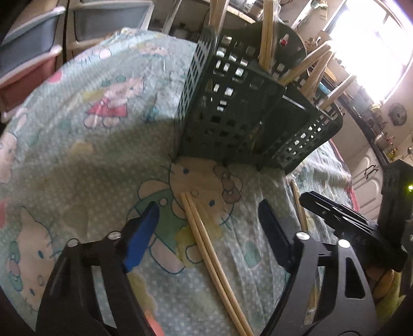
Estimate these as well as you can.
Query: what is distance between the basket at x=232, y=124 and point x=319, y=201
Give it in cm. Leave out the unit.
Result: 13.4
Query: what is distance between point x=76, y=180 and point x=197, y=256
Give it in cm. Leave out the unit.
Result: 12.1
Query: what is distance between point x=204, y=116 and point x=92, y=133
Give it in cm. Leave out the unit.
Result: 11.7
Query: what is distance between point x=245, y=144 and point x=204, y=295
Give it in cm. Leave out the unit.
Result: 14.5
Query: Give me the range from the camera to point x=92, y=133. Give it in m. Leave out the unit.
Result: 0.132
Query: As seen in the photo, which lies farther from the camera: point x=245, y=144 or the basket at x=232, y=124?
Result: point x=245, y=144
